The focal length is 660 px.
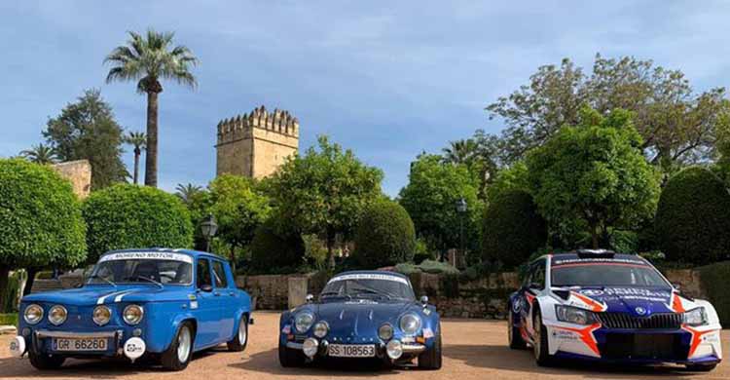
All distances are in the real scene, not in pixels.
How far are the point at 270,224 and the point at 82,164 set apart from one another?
11.4 m

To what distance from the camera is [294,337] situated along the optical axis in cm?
778

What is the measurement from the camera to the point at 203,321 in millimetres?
8609

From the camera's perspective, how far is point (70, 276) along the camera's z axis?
3766 centimetres

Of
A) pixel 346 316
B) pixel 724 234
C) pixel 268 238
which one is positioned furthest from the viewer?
pixel 268 238

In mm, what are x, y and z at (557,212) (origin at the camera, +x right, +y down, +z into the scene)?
(5965, 710, 20625)

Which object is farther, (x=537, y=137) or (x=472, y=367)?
(x=537, y=137)

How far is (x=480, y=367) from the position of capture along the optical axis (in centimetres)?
843

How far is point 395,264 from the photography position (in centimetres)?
2508

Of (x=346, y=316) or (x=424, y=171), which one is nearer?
(x=346, y=316)

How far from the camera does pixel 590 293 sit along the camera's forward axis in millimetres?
8172

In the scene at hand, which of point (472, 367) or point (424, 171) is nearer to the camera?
point (472, 367)

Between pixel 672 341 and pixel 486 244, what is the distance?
47.7ft

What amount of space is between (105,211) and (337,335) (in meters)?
16.1

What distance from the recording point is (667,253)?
1906 centimetres

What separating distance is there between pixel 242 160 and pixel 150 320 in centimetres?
7293

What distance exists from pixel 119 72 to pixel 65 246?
15771 mm

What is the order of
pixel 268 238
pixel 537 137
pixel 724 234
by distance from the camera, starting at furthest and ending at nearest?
pixel 537 137
pixel 268 238
pixel 724 234

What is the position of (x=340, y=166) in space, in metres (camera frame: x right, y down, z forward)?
(-1.14, -1.09, 30.42)

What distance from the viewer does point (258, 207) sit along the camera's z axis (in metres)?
43.5

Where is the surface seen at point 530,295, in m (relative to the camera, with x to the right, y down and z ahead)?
(2.37, 1.51, 9.48)

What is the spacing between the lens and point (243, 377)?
7488 millimetres

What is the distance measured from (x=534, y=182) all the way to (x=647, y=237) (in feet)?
17.0
